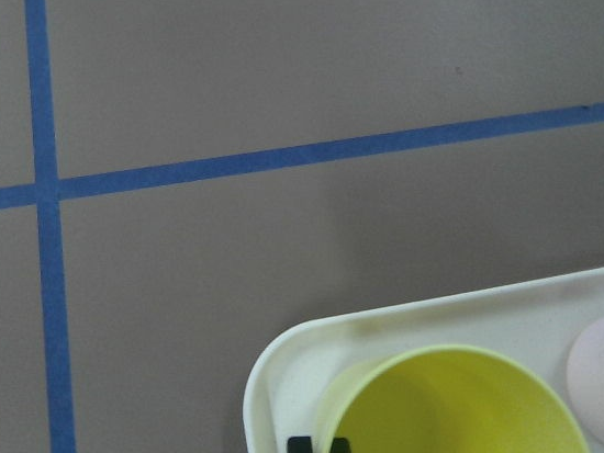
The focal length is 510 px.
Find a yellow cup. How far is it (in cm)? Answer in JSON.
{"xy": [456, 398], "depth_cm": 20.4}
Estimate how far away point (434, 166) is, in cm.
24.5
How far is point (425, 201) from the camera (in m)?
0.24
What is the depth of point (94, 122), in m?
0.24
